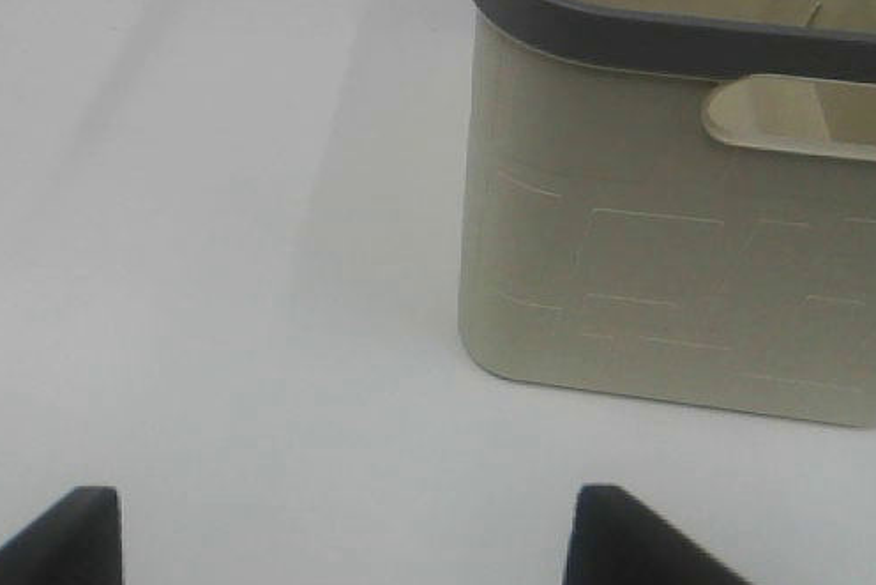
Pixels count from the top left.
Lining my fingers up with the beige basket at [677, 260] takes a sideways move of 13.3 cm right.
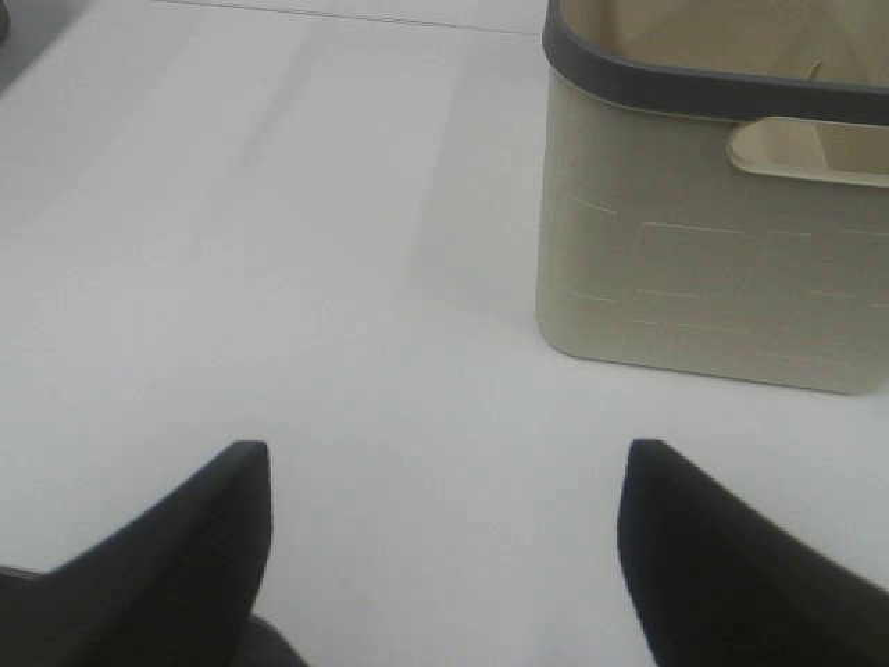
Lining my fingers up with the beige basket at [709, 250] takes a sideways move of 13.1 cm right.
